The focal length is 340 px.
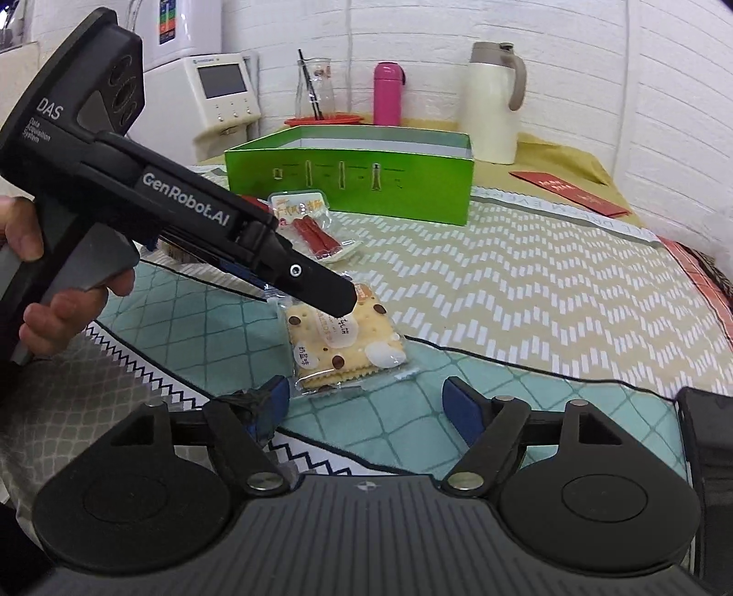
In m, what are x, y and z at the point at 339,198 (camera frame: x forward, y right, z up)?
(0.340, -0.030, 0.104)

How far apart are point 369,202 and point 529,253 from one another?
0.165 m

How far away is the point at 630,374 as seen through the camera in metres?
0.161

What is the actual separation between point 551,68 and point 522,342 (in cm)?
69.6

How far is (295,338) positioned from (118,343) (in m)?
0.132

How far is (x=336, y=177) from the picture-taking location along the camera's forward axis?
0.328 meters

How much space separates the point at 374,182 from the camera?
321 millimetres

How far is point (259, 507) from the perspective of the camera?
0.160 feet

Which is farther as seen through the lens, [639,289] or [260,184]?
[260,184]

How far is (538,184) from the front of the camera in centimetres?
48.0

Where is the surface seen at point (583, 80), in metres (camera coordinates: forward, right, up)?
(0.516, 0.465, 0.474)

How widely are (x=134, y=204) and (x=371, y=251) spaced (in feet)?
0.681

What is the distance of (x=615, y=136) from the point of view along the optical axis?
548mm

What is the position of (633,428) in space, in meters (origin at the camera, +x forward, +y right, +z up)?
(0.130, 0.139, -0.068)

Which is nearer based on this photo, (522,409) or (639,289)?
(522,409)

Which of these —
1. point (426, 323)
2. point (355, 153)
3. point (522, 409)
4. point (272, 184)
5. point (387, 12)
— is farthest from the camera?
point (387, 12)

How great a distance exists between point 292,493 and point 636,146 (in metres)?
0.865

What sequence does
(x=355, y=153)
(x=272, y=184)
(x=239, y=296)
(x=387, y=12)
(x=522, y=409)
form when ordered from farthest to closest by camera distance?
(x=387, y=12)
(x=272, y=184)
(x=355, y=153)
(x=239, y=296)
(x=522, y=409)

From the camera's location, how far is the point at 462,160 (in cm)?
28.7

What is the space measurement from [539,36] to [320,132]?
53.5cm

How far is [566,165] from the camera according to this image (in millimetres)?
609

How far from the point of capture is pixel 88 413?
0.443 ft

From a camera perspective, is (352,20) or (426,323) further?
(352,20)
